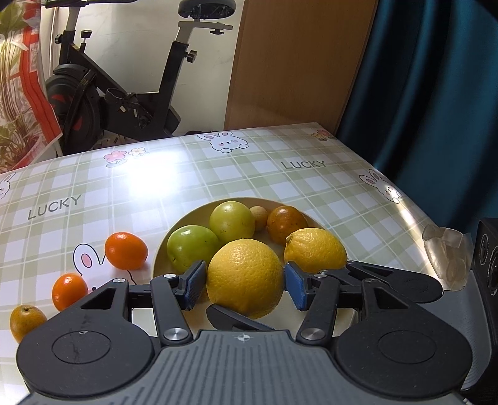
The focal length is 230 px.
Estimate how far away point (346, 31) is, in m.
0.395
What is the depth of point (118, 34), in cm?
82.5
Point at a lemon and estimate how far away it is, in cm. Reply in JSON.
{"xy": [314, 249], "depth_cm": 20.2}
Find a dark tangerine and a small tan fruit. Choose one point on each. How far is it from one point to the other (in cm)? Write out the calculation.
Dark tangerine: at (286, 224), depth ~ 23.5 cm
Small tan fruit: at (259, 216), depth ~ 25.1 cm
Gap in the image plane ~ 2.8 cm
Depth gap = 25.1 - 23.5 = 1.6 cm
Distance = sqrt(gap in the image plane**2 + depth gap**2) = sqrt(2.8**2 + 1.6**2) = 3.2 cm
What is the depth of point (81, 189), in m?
0.276
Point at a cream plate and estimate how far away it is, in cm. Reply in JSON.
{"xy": [158, 259], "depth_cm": 19.9}
